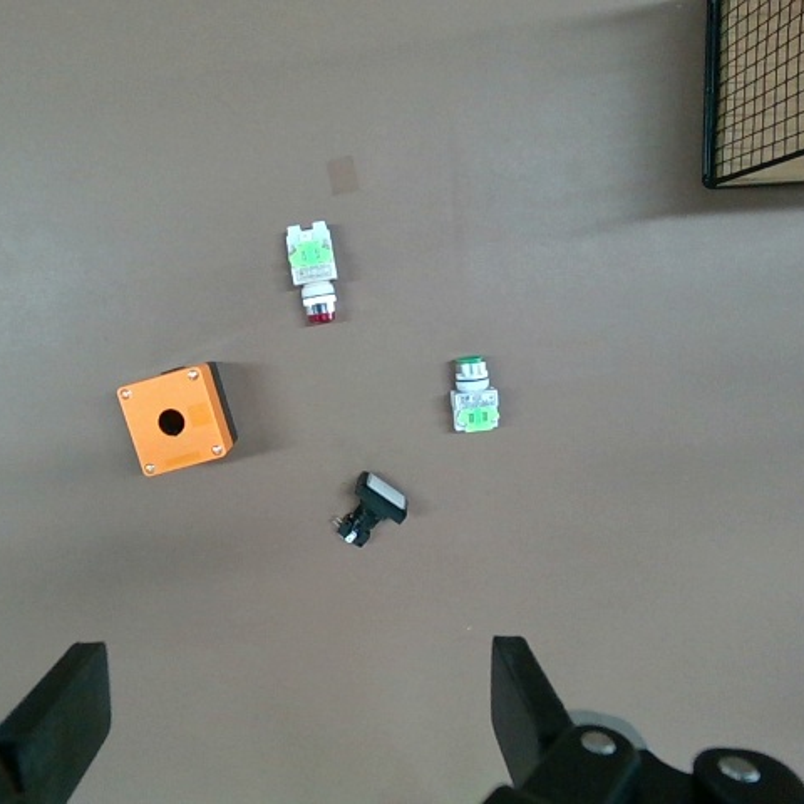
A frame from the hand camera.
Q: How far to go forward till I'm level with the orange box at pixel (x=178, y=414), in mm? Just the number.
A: 375
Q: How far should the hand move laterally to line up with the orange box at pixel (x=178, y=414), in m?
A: 0.128 left
